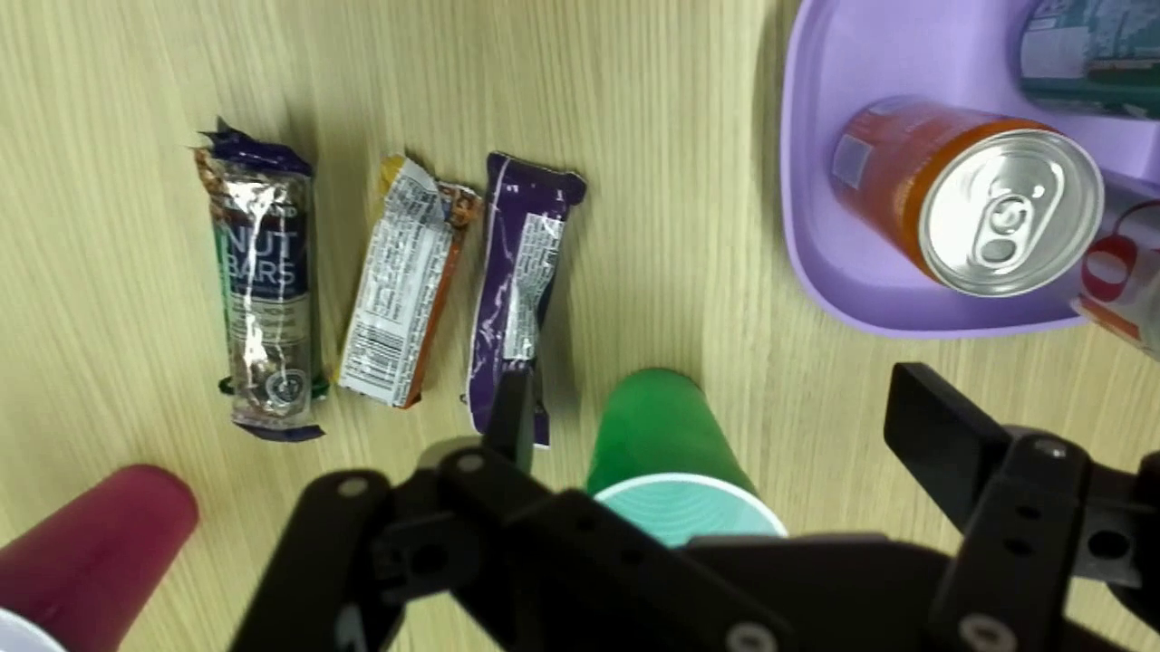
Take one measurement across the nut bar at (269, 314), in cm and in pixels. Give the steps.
Real size: about 15.0 cm
Edges: (249, 137), (284, 441)
Size in pixels = sqrt((284 - 249)^2 + (441 - 137)^2) = 306 px
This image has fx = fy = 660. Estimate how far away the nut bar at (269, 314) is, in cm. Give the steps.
Depth = focal length * real size / size in pixels = 660 * 15.0 / 306 = 32.4 cm
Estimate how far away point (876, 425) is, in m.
0.359
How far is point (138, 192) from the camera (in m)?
0.329
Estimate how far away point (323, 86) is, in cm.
30.5
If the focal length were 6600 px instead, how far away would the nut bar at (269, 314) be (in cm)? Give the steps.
Depth = focal length * real size / size in pixels = 6600 * 15.0 / 306 = 323.5 cm
